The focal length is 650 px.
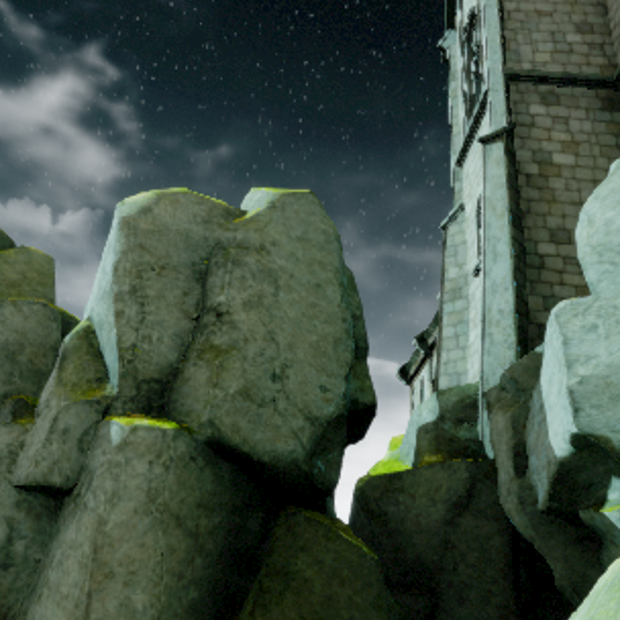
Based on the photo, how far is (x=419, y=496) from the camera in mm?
12055

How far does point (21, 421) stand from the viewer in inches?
365

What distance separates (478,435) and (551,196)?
240 inches

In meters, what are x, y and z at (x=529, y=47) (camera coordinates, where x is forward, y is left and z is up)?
(16.82, -5.71, 6.86)

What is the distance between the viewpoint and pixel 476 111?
698 inches

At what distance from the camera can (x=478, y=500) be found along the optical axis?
11519mm

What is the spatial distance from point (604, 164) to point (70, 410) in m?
13.2

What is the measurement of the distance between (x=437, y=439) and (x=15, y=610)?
7.71 metres

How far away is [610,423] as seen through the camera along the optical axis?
7.21 meters

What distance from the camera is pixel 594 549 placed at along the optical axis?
8918mm

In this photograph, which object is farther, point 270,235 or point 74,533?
point 270,235

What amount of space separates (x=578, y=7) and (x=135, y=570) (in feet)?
57.5

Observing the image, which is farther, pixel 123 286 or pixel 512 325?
pixel 512 325

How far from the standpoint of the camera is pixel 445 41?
22126 mm

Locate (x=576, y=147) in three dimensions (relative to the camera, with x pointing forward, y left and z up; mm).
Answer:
(15724, -6440, 3958)

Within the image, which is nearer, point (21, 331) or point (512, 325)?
point (21, 331)

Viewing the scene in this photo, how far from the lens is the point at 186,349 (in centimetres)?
968

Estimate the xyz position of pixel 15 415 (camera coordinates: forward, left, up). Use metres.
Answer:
(10.11, 4.55, -1.60)

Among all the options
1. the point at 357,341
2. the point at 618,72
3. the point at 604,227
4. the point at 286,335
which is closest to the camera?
the point at 604,227

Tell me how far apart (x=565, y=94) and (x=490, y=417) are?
9429mm

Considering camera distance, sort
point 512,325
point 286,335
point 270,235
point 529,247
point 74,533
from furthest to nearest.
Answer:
point 529,247 > point 512,325 > point 270,235 > point 286,335 > point 74,533

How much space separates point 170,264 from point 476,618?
7.66 meters

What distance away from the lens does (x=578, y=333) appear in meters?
7.55
